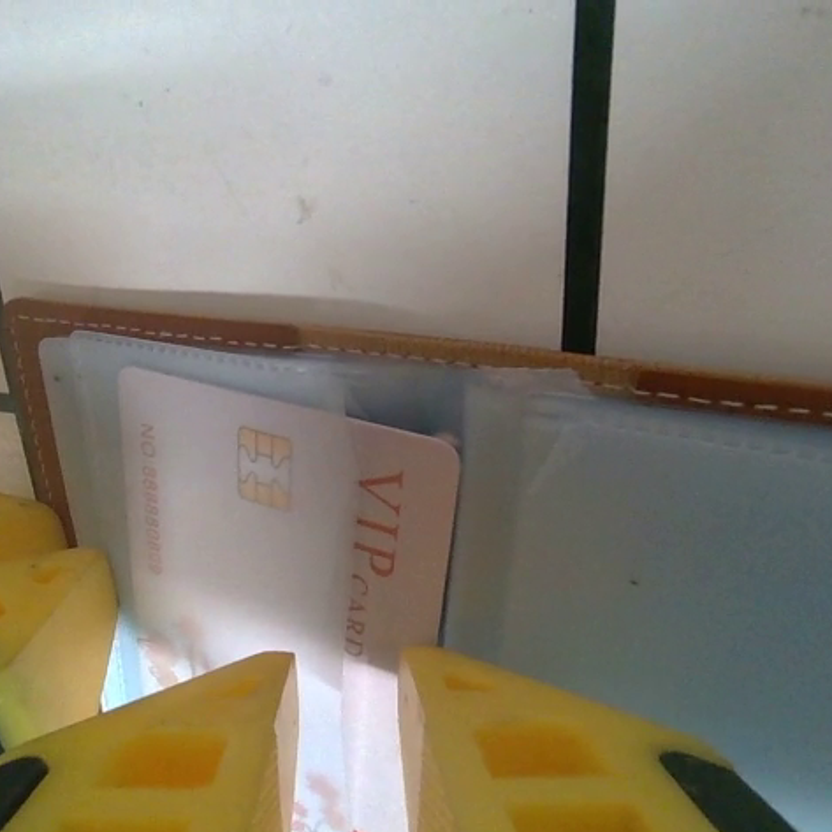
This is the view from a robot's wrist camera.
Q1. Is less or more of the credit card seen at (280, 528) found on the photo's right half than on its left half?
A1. less

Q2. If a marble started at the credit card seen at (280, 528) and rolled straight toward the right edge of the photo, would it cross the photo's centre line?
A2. yes

